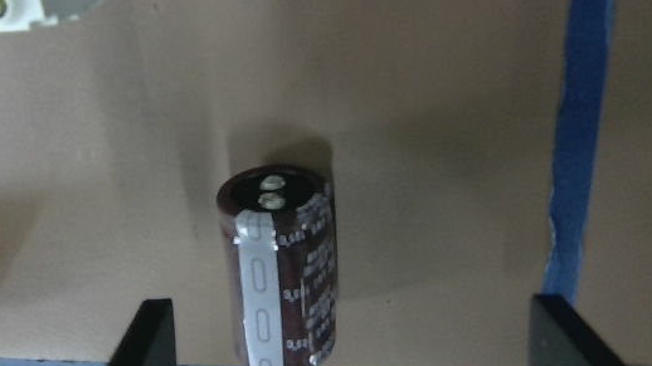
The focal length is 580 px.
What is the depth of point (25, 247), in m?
0.19
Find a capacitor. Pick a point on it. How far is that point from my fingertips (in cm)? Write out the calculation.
Where the fingertips would meet: pixel (346, 310), depth ≈ 16.0 cm
Capacitor: pixel (277, 213), depth ≈ 14.5 cm
Forward = object depth - fingertip depth = 14.5 - 16.0 = -1.5 cm
Right of the fingertips ≈ -1.8 cm
Down from the fingertips ≈ -3.0 cm
Total distance = √(forward² + right² + down²) = √((-1.5)² + (-1.8)² + (-3.0)²) = 3.8 cm
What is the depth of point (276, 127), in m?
0.16
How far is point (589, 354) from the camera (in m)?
0.12
